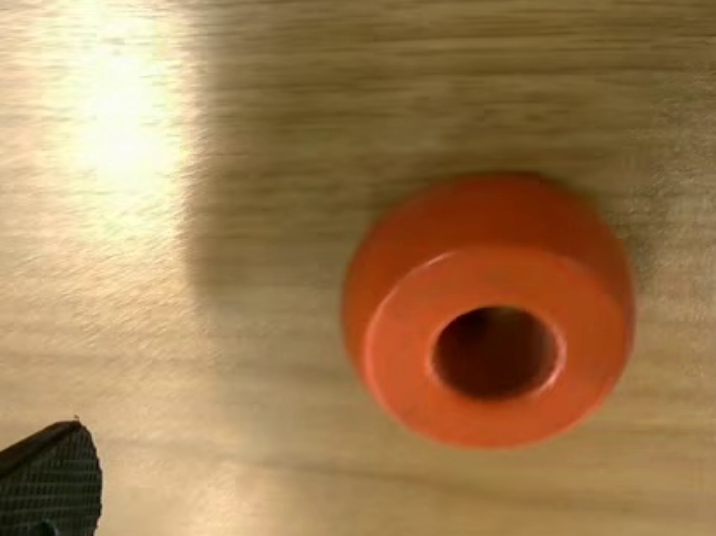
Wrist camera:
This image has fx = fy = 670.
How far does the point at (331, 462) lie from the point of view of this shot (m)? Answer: Approx. 0.138 m
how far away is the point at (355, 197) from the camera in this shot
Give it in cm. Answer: Approx. 10.4 cm
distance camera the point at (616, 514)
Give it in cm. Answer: Approx. 14.1 cm
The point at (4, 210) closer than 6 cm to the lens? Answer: No
